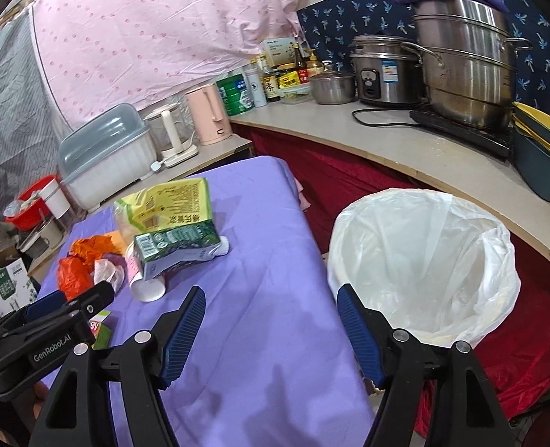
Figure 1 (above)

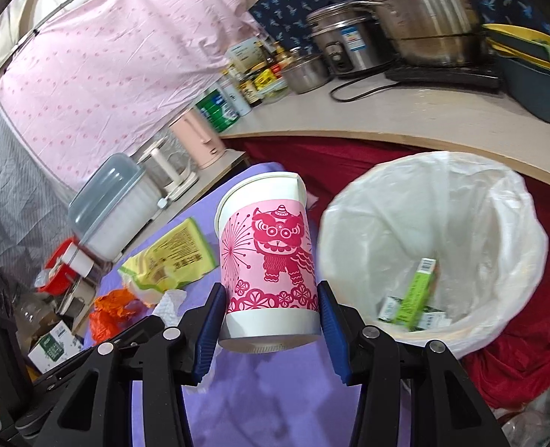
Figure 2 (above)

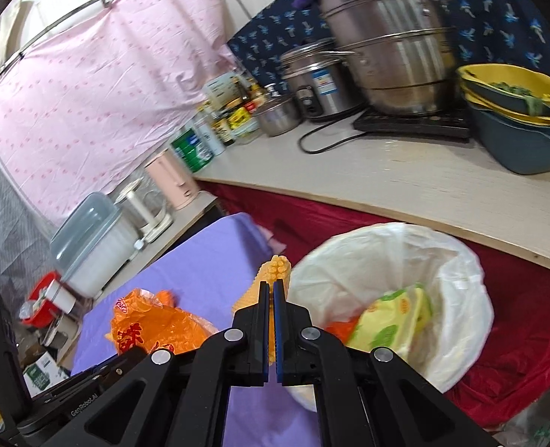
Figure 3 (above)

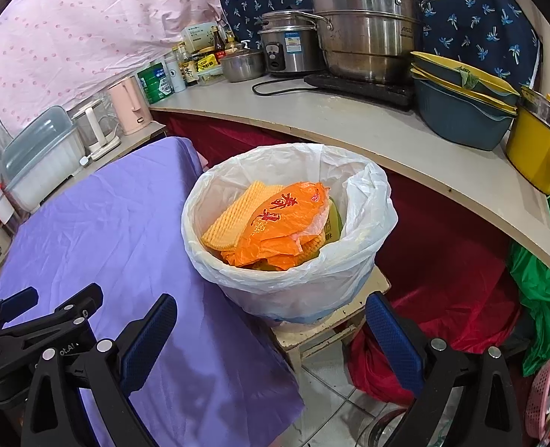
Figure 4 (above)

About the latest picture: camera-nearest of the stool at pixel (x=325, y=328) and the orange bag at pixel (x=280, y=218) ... The orange bag.
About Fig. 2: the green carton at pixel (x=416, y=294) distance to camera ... 12 inches.
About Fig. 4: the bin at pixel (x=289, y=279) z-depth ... 8 inches.
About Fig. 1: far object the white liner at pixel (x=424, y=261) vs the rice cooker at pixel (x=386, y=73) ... The rice cooker.
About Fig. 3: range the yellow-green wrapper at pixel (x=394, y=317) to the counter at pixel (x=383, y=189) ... 8 inches.
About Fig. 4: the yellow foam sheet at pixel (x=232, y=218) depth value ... 12 inches.
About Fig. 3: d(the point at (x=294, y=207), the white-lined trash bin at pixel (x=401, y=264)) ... 16 inches.
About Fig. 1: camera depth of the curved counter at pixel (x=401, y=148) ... 16 inches.
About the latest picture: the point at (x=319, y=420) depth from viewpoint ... 24 inches.
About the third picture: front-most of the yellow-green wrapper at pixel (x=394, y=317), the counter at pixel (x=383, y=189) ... The yellow-green wrapper.
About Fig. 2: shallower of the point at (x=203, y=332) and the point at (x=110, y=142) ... The point at (x=203, y=332).
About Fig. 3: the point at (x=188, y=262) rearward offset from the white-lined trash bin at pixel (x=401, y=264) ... 9 inches.
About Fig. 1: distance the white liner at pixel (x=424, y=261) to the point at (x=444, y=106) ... 15 inches.
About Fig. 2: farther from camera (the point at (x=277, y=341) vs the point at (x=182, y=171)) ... The point at (x=182, y=171).
